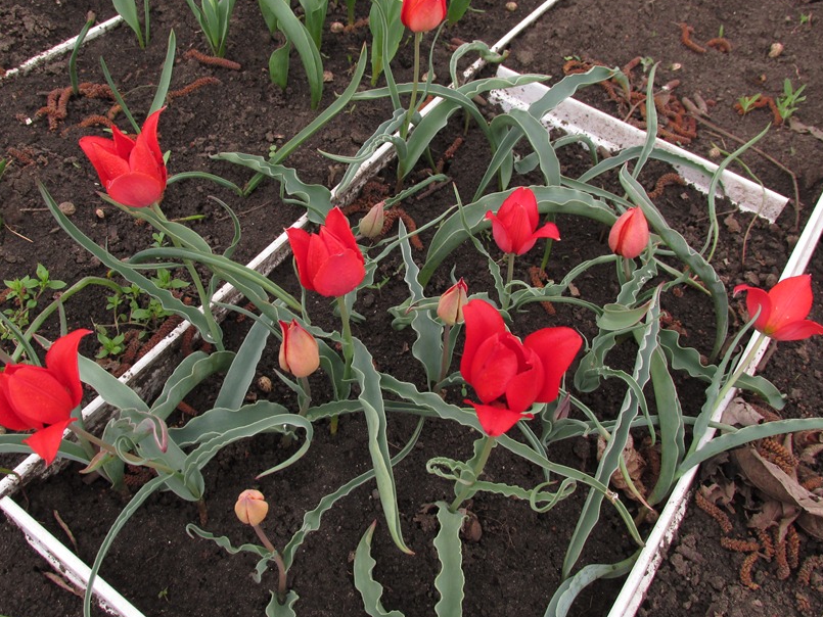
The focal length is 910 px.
The actual distance between the wavy green leaf @ (377,437) and the surface at (733,465) is close to 33.3 cm.
The distance from the camera to the surface at (673,523) minus the distance to the red tulip flower @ (34,395) comes out to 20.6 cm.
The wavy green leaf @ (377,437) appears at a camera distance of 56.8 cm.
The picture puts the surface at (733,465) at a depth of 72.5 cm.
Measured from the camera, the surface at (640,47) is 109.5 cm away.
The distance from the camera to the surface at (649,36) is 111.4 cm.
